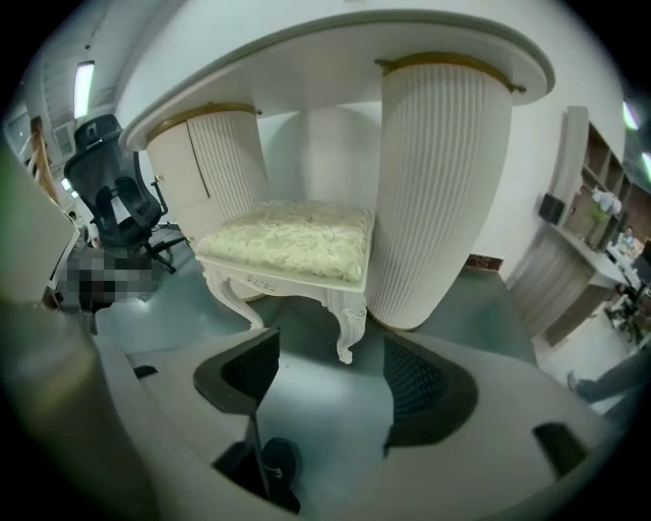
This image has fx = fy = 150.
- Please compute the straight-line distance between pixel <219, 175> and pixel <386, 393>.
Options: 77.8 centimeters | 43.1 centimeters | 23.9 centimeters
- 77.8 centimeters
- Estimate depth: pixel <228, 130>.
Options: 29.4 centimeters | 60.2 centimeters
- 29.4 centimeters
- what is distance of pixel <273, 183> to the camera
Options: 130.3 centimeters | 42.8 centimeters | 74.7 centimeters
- 74.7 centimeters
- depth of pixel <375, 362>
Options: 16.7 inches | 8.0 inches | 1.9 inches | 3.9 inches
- 16.7 inches
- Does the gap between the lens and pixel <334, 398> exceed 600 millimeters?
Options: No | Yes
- No
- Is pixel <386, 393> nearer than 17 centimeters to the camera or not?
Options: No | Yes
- No
